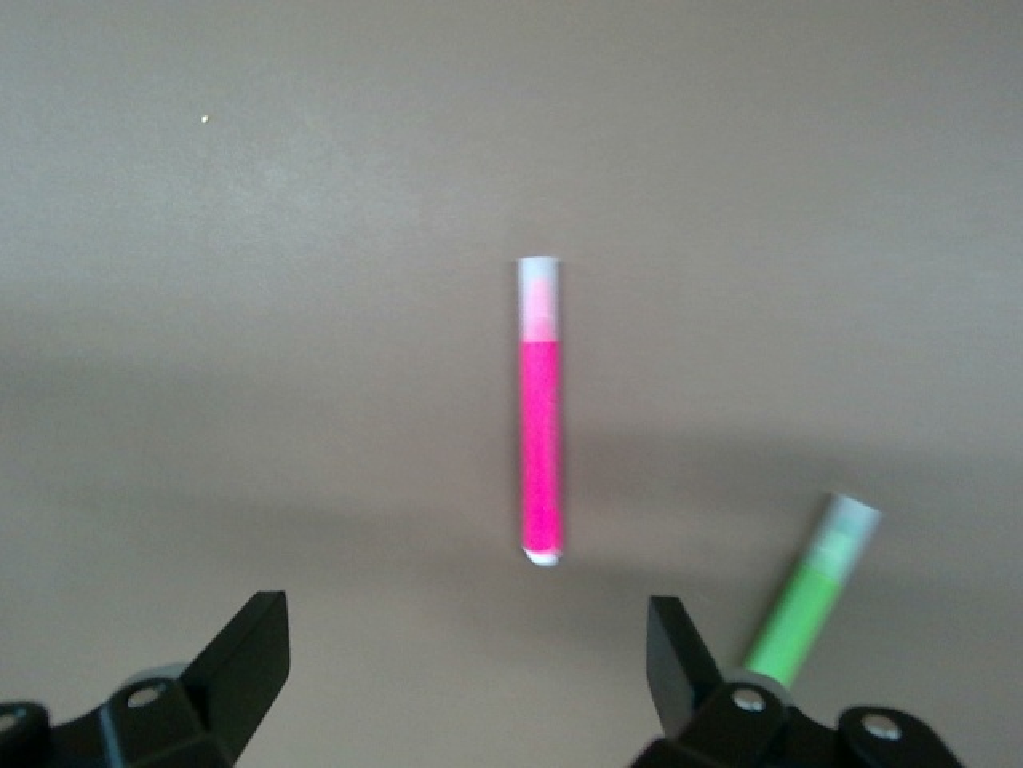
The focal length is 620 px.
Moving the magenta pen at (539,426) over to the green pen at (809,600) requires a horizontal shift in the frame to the right.
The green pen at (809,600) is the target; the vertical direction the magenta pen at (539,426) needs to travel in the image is down.
